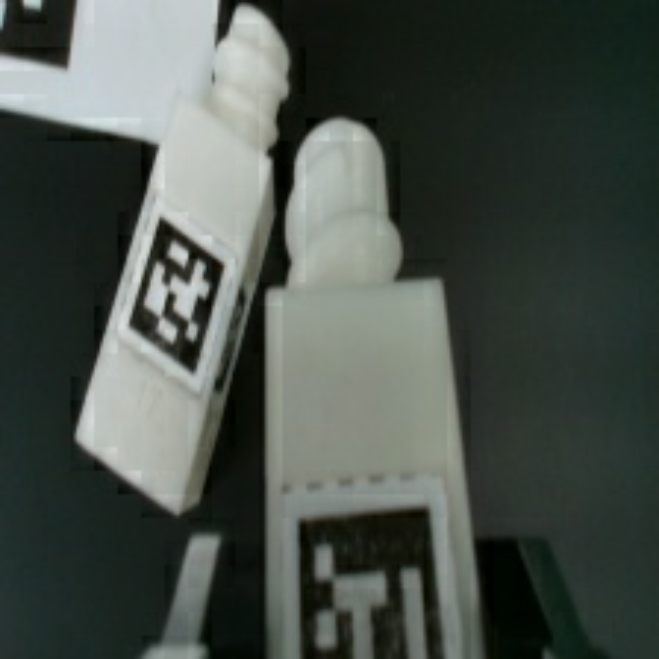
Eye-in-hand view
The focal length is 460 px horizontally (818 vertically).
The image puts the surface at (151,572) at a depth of 151 millimetres.
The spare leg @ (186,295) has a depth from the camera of 130 millimetres.
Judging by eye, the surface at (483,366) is 169 millimetres from the camera.
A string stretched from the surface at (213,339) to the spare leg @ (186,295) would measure 10 millimetres.
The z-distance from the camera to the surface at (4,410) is 150 millimetres.
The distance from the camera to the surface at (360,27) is 179 millimetres.
